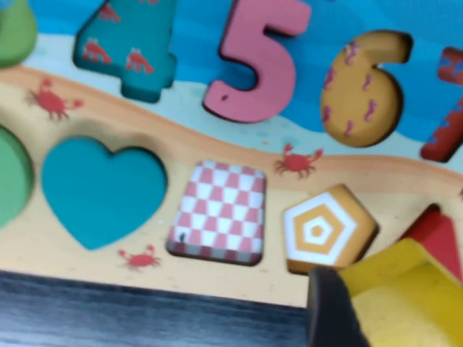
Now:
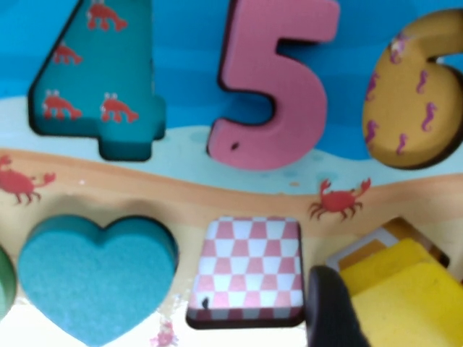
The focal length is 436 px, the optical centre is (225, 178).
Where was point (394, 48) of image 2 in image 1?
[348, 52]
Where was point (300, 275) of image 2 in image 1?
[262, 224]
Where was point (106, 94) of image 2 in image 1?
[133, 48]
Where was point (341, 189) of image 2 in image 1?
[300, 153]
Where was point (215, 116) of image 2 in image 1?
[212, 78]
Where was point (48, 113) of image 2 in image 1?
[86, 55]
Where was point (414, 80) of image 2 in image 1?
[361, 80]
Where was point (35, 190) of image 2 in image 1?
[65, 111]
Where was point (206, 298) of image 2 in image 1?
[183, 234]
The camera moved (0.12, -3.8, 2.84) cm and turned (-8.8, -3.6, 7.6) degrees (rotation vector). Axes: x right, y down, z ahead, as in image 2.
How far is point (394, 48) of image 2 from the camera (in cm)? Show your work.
In image 1: (348, 52)
Lens distortion: small
With the camera's turn undone = (348, 52) rotated by (8.8, 3.6, -7.6) degrees = (363, -47)
Shift in y = -47 - 48 = -95 px
Pixels from centre = -47 - 178 = -225 px
Depth = (focal length * move down - pixels from centre * move ahead) / shift = (436 * (-3.8) - (-225) * 2.84) / (-95) = (-1656.8 - (-639)) / (-95) = -1017.8 / (-95) = 10.7 cm
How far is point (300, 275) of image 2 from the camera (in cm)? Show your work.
In image 1: (262, 224)
Lens distortion: small
With the camera's turn undone = (262, 224) rotated by (8.8, 3.6, -7.6) degrees = (291, 150)
Shift in y = 150 - 275 = -125 px
Pixels from centre = 150 - 178 = -28 px
Depth = (focal length * move down - pixels from centre * move ahead) / shift = (436 * (-3.8) - (-28) * 2.84) / (-125) = (-1656.8 - (-79.52)) / (-125) = -1577.28 / (-125) = 12.6 cm
